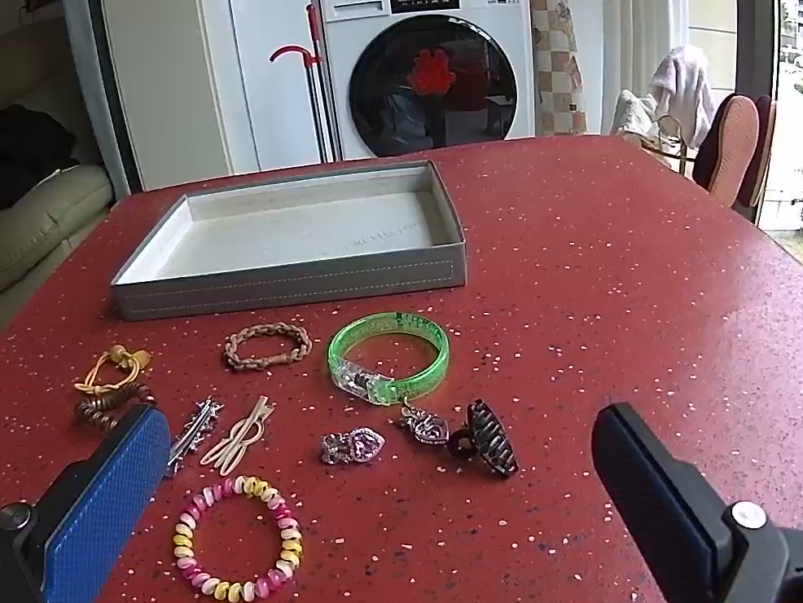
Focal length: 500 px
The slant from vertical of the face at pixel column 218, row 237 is 89°.
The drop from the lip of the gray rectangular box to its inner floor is 30 mm.
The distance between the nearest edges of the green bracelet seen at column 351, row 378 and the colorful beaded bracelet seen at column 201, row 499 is 77 mm.
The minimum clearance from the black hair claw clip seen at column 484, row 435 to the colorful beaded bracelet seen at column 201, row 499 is 84 mm.
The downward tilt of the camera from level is 33°.
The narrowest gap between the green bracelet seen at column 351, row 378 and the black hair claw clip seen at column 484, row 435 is 44 mm.
